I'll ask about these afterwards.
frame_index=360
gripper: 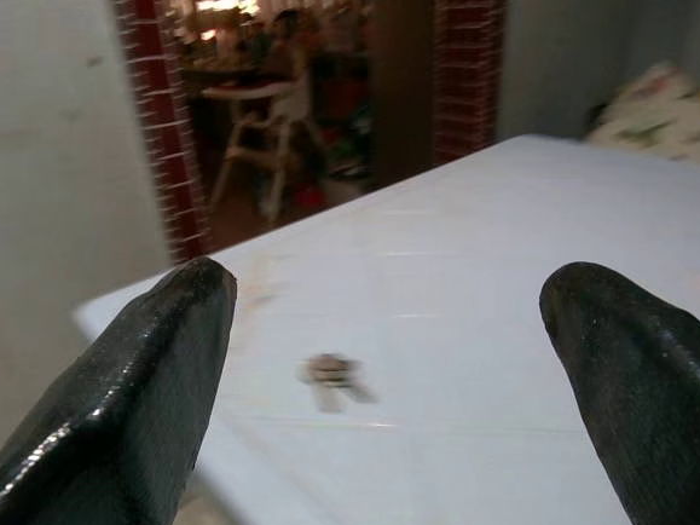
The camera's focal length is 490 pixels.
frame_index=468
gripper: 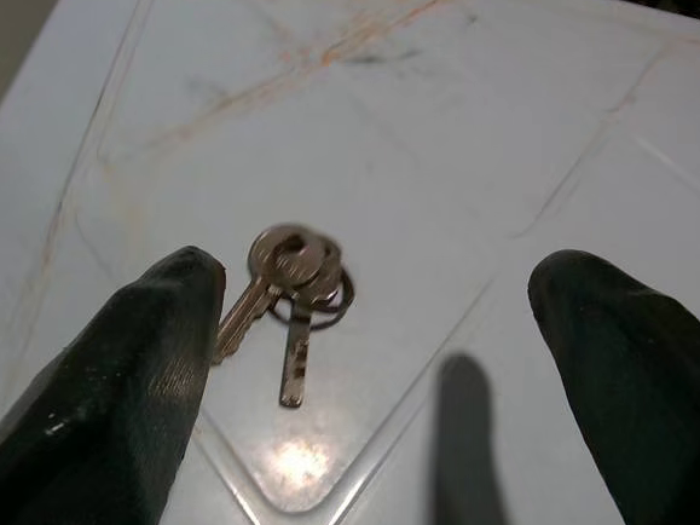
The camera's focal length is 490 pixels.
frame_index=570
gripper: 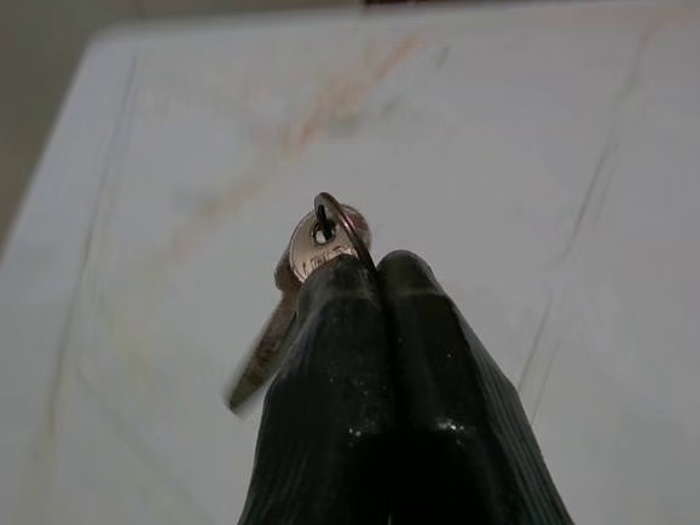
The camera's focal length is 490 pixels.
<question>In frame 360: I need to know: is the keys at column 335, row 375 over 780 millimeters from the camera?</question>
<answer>Nope</answer>
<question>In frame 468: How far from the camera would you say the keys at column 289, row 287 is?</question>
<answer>133 millimeters</answer>
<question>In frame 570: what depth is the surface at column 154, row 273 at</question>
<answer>154 millimeters</answer>
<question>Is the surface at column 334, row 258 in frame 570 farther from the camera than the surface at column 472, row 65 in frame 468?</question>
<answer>Nope</answer>
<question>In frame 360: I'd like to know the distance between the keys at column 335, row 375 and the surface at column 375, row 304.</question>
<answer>93 millimeters</answer>
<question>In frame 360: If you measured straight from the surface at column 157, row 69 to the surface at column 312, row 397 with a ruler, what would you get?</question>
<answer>668 millimeters</answer>
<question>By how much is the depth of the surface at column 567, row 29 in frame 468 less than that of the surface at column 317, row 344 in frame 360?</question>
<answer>110 millimeters</answer>
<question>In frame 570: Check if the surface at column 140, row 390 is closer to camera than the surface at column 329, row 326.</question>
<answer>Nope</answer>
